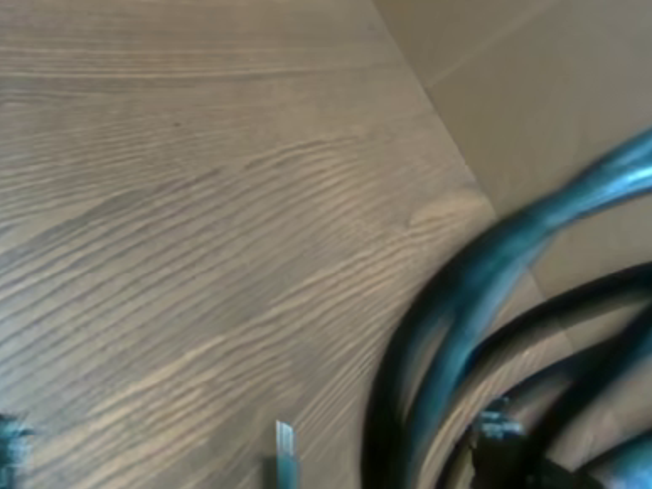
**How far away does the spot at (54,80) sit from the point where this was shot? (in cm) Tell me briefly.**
About 37.4cm from the camera.

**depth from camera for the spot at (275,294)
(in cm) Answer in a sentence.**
Its depth is about 45.1cm.

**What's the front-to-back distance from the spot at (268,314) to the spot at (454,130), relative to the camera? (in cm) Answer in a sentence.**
My estimate is 44.0cm.

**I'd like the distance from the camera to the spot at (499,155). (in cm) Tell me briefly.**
Roughly 85.5cm.

